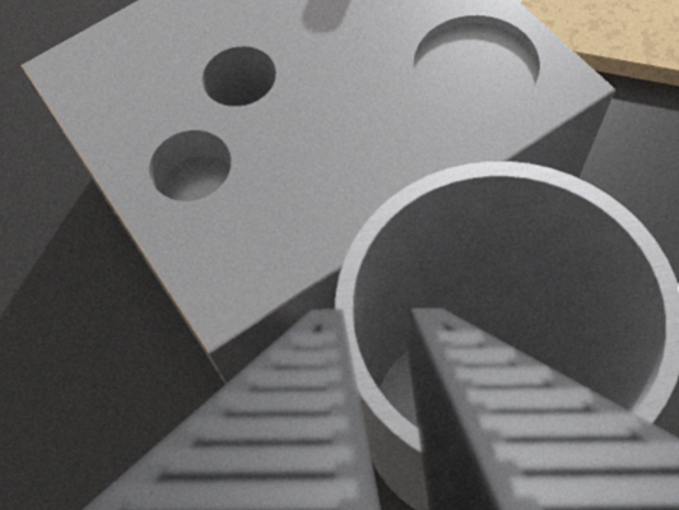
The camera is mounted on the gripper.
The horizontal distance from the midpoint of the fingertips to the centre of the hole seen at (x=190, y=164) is 11.0 cm.
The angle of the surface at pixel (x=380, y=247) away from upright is 0°.
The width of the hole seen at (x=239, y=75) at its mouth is 2.4 cm.
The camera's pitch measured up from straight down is 26°.
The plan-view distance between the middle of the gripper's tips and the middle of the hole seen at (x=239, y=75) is 13.4 cm.
